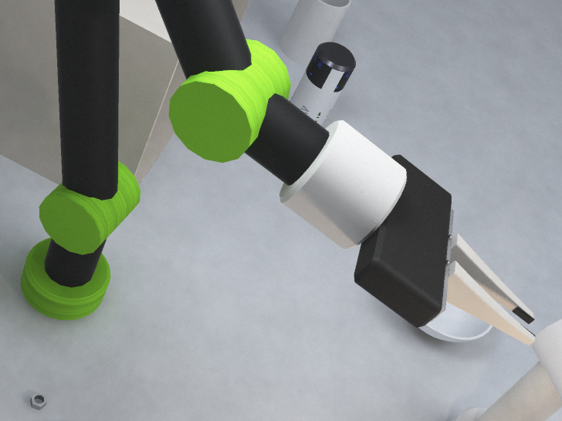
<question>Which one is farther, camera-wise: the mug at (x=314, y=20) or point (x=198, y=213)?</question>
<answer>mug at (x=314, y=20)</answer>
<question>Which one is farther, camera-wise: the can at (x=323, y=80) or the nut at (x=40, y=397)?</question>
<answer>can</answer>
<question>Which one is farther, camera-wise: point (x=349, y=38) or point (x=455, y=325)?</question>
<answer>point (x=349, y=38)</answer>
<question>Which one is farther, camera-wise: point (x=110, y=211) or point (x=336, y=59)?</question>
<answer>point (x=336, y=59)</answer>
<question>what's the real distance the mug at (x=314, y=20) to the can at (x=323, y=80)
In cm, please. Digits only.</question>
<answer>17.4</answer>
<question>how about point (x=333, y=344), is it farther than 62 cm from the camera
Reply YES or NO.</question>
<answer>YES</answer>
